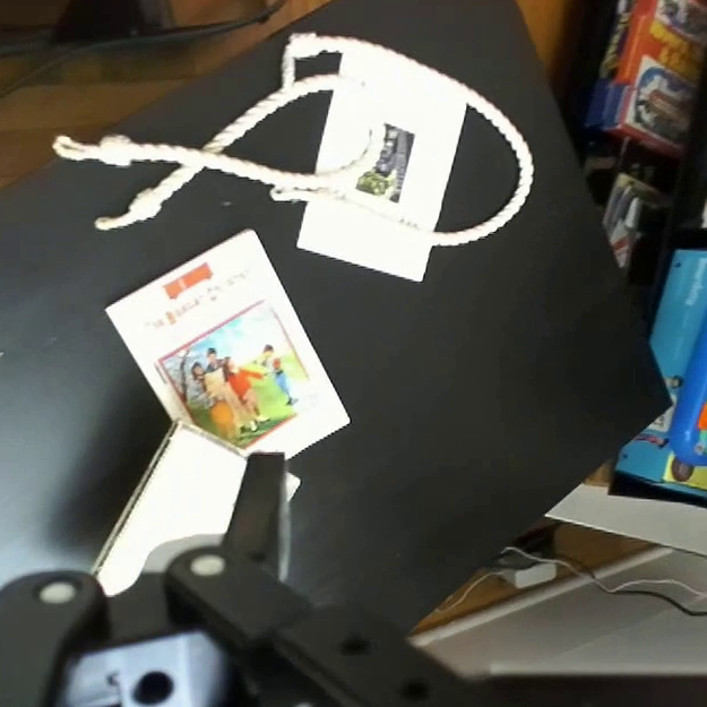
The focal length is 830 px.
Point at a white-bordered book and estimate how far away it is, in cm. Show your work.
Position in the image: (207, 325)
Edge pixels: (178, 268), (283, 453)
Apparent size = √((283 − 178)² + (453 − 268)²) = 213 px
Real size ≈ 18.3 cm
Depth = focal length × real size / apparent size = 830 × 18.3 / 213 = 71.3 cm
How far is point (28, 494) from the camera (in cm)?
65.7
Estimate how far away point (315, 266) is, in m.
0.725
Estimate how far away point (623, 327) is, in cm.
89.3
